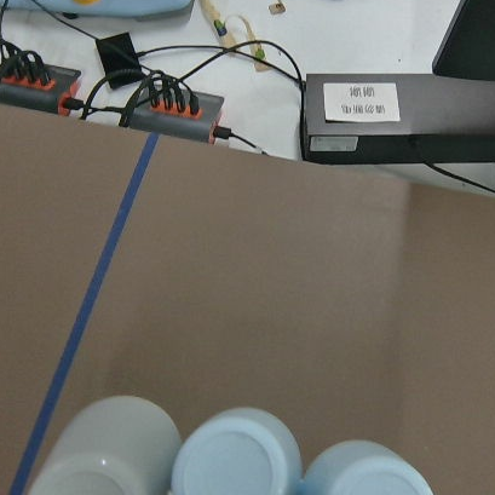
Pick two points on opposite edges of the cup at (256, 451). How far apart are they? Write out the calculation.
Physical size ≈ 6.6 cm
Edge pixels: (179, 451), (299, 451)
Apparent size = 299 − 179 = 120 px
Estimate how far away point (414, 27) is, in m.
0.733
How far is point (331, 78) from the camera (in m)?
0.610
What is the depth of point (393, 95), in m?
0.606
